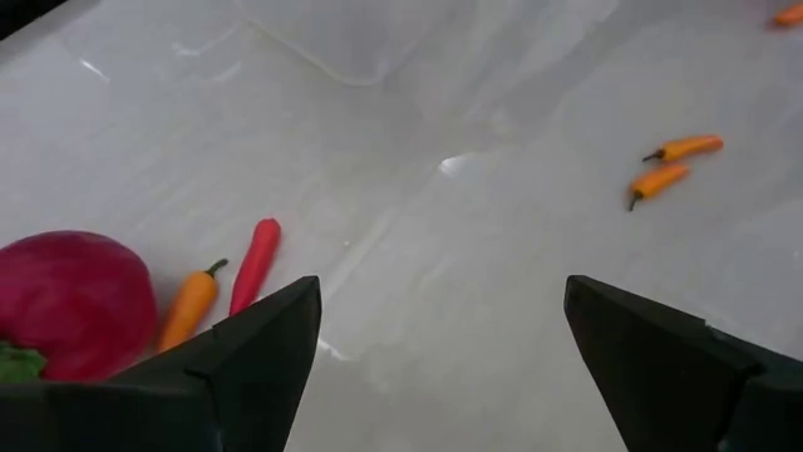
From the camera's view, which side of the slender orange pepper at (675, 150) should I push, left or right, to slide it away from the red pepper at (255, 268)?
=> Left
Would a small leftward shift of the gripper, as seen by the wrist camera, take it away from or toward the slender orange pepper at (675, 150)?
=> Away from
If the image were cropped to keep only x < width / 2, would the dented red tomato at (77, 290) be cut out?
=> No
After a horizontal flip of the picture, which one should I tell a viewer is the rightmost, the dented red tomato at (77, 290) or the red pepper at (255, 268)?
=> The dented red tomato
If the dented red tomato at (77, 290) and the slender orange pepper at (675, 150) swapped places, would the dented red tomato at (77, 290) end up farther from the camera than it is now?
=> Yes
